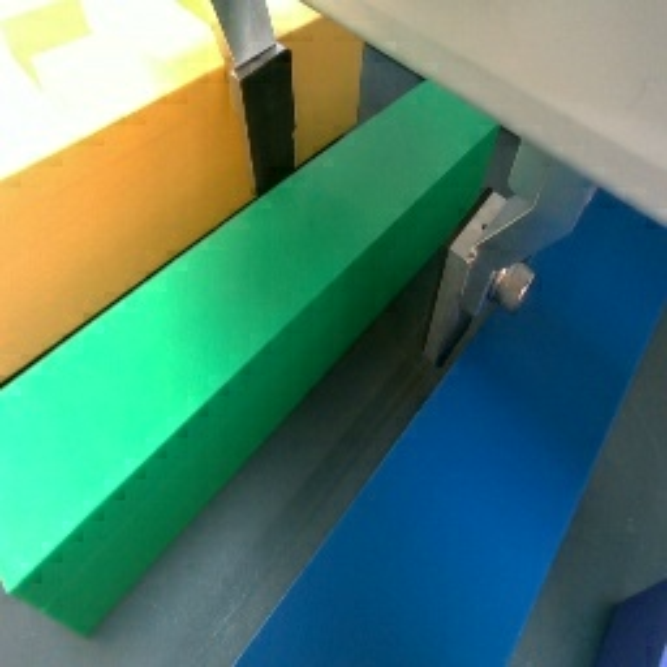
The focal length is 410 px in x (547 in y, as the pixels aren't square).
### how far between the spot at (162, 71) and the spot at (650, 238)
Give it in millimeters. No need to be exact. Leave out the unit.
174

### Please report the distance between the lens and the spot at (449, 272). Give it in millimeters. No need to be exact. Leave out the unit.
117

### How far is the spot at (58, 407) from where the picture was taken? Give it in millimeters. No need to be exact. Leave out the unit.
96

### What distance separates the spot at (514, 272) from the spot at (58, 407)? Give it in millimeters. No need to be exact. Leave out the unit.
122

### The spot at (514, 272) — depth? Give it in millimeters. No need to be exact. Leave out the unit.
115

